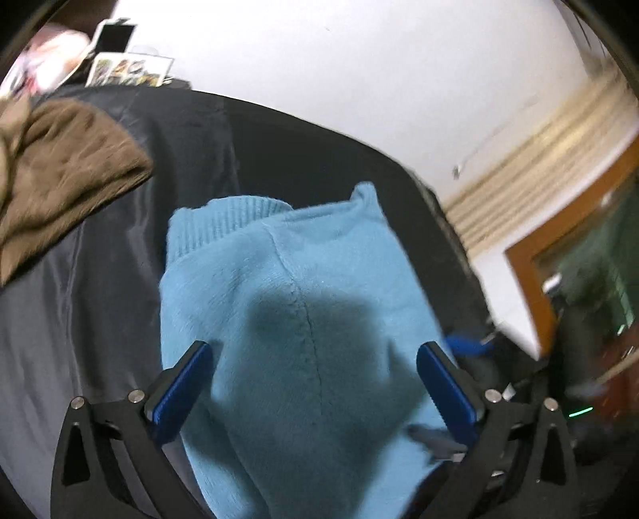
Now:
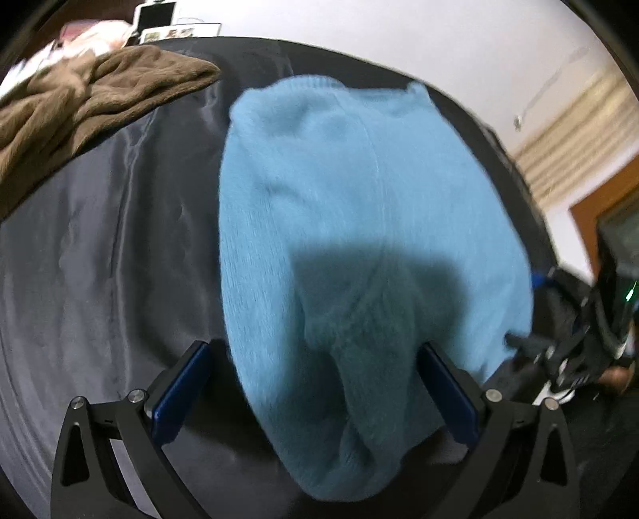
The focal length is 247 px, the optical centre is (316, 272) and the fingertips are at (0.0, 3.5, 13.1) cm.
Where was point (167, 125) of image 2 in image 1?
[96, 261]
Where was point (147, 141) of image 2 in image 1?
[77, 289]
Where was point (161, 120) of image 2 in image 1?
[88, 250]
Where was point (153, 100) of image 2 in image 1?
[78, 213]
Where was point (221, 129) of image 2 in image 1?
[155, 272]
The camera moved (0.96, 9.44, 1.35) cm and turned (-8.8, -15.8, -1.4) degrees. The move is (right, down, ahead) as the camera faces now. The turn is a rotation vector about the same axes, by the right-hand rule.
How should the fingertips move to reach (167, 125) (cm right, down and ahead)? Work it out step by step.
In image 1: (96, 261)
Lens distortion: too large to triangulate
Estimated depth ≈ 17.1 cm
Right of the camera ≈ -14.1 cm
Down from the camera ≈ -13.8 cm
From the fingertips = (right, down, depth) - fingertips = (-14.1, -13.8, 17.1) - (0.0, 3.5, 13.1) = (-14.1, -17.3, 4.0) cm
Between the fingers? no
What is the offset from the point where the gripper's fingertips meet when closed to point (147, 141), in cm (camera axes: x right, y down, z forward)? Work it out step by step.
In image 1: (77, 289)
Lens distortion: too large to triangulate
Estimated depth ≈ 15.7 cm
Right of the camera ≈ -15.0 cm
Down from the camera ≈ -11.5 cm
From the fingertips = (right, down, depth) - fingertips = (-15.0, -11.5, 15.7) - (0.0, 3.5, 13.1) = (-15.0, -15.0, 2.6) cm
Between the fingers? no
